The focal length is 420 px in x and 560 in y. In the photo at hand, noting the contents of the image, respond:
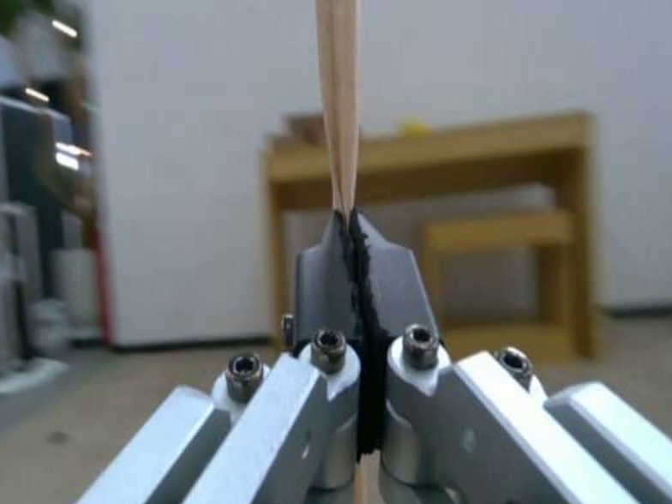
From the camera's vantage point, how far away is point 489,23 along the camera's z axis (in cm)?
210.1

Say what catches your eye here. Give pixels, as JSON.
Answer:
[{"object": "stick", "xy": [337, 60]}]

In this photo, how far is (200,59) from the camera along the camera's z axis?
2.209m

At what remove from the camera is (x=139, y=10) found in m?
2.208

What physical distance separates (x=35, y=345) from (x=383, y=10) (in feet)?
8.337

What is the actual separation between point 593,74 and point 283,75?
1542 mm

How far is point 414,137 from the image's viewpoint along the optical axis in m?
1.775

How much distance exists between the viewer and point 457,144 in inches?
69.76

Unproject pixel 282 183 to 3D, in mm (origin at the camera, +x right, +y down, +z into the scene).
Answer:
(-261, -254, 2018)

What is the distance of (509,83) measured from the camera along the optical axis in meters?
2.119

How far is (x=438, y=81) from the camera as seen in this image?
2136 millimetres

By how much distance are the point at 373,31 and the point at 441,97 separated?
17.00 inches

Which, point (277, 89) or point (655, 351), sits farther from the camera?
point (277, 89)

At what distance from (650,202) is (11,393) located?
3.268 m

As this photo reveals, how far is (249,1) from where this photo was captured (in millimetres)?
2165

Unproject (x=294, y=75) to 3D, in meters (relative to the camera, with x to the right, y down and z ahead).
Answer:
(-0.220, -0.705, 2.184)

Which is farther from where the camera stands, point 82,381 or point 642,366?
point 82,381
